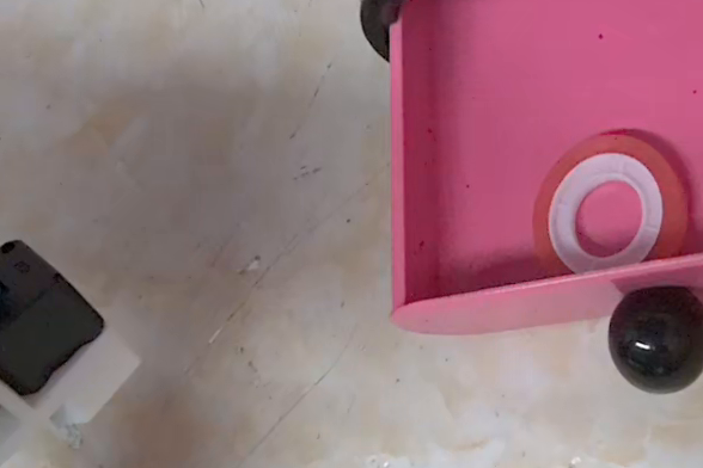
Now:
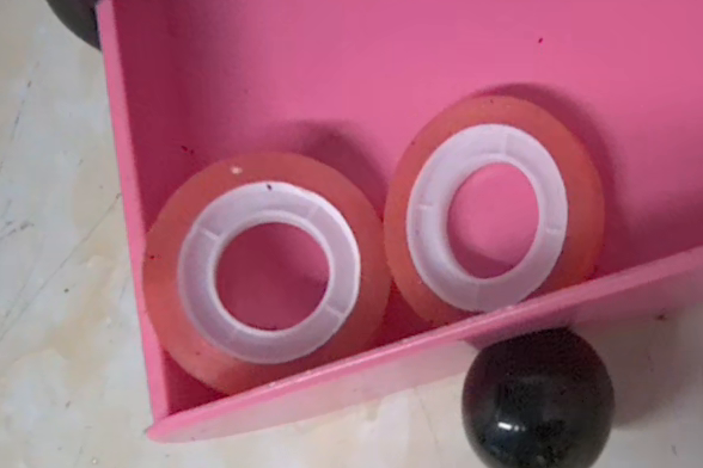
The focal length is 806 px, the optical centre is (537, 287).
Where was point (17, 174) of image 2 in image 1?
[311, 132]
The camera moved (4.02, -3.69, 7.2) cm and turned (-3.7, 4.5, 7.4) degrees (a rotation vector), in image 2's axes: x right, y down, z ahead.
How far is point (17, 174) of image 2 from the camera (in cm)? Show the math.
Same point in image 1: (311, 132)
Lens distortion: small, but non-square pixels can throw off triangulation
Estimated depth ≈ 27.6 cm
